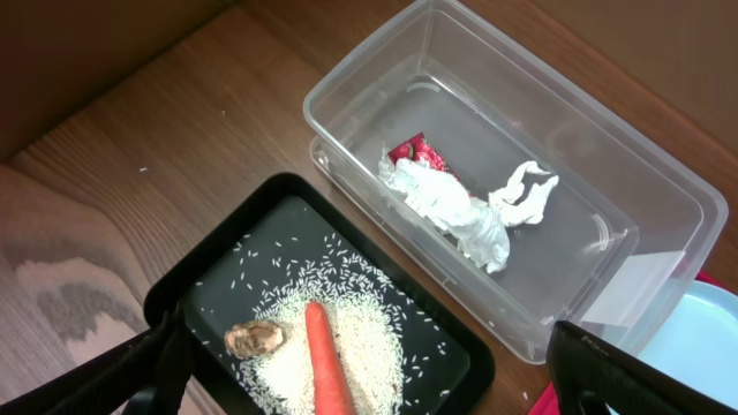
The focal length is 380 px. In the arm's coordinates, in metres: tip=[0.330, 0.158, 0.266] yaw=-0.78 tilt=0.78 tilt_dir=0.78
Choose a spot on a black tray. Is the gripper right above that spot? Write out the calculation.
Black tray: at (285, 212)
Going straight down, the gripper lands at: (361, 334)
Offset right in the picture ≈ -0.082 m
Offset up in the picture ≈ 0.120 m
Picture right, in the arm's axes = (cos(yaw), sin(yaw)) = (cos(-0.78), sin(-0.78)) = (0.711, -0.703)
Picture up, in the arm's axes = (-sin(yaw), cos(yaw)) = (0.703, 0.711)
Move = offset right × picture right + offset up × picture up = -0.082 × (0.711, -0.703) + 0.120 × (0.703, 0.711) = (0.026, 0.143) m
Target = tip + move = (0.330, 0.158) + (0.026, 0.143) = (0.356, 0.301) m
Length of the move = √(0.026² + 0.143²) = 0.145 m
Lined up (within 0.02 m)? 0.145 ≥ 0.02, so no
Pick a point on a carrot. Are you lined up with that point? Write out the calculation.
Carrot: at (324, 375)
Going straight down, the gripper lands at: (361, 334)
Offset right in the picture ≈ -0.031 m
Offset up in the picture ≈ -0.034 m
Picture right, in the arm's axes = (cos(yaw), sin(yaw)) = (cos(-0.78), sin(-0.78)) = (0.711, -0.703)
Picture up, in the arm's axes = (-sin(yaw), cos(yaw)) = (0.703, 0.711)
Move = offset right × picture right + offset up × picture up = -0.031 × (0.711, -0.703) + (-0.034) × (0.703, 0.711) = (-0.046, -0.002) m
Target = tip + move = (0.330, 0.158) + (-0.046, -0.002) = (0.284, 0.156) m
Length of the move = √((-0.046)² + (-0.002)²) = 0.046 m
Lined up (within 0.02 m)? 0.046 ≥ 0.02, so no
